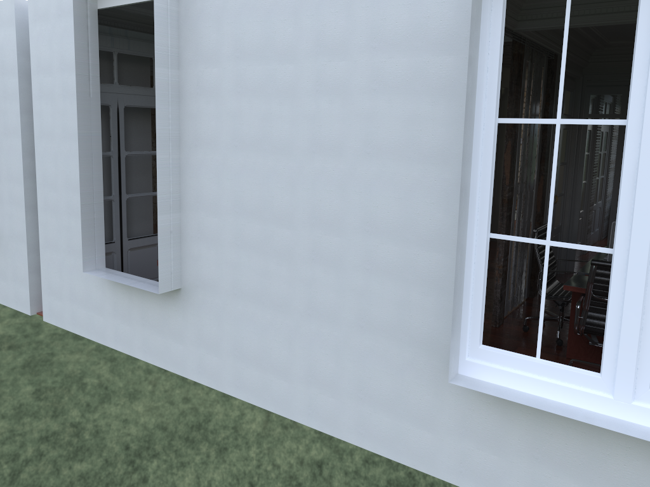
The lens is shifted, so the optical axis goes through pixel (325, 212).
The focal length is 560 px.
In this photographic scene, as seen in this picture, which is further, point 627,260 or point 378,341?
point 378,341

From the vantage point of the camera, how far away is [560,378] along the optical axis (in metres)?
2.57

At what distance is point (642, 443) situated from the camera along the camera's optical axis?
2512 mm

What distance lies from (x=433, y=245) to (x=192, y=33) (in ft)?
7.29

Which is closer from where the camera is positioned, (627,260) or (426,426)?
(627,260)

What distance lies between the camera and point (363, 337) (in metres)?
3.31

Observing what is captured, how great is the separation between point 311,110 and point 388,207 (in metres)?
0.76

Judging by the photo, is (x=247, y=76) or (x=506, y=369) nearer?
(x=506, y=369)

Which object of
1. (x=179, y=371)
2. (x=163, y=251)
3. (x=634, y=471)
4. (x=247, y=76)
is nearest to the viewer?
(x=634, y=471)

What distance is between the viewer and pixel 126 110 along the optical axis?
5934 millimetres

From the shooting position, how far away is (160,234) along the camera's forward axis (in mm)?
3993

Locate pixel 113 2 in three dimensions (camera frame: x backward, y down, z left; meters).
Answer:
(-4.31, -1.61, 1.62)

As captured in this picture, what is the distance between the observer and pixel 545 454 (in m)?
2.77

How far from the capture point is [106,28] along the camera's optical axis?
5.29 meters

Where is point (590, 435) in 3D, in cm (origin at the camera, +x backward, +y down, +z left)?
(-264, 105, -125)

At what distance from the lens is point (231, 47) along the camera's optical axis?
12.0ft

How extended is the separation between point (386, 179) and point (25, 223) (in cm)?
400

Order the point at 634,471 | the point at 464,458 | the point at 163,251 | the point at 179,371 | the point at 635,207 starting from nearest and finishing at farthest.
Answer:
the point at 635,207 → the point at 634,471 → the point at 464,458 → the point at 163,251 → the point at 179,371

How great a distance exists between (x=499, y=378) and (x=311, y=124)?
174cm

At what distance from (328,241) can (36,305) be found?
12.2ft

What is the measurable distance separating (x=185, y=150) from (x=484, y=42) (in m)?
2.28

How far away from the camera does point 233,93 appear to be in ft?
12.1

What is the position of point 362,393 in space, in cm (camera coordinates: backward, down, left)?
(-336, 108, -23)
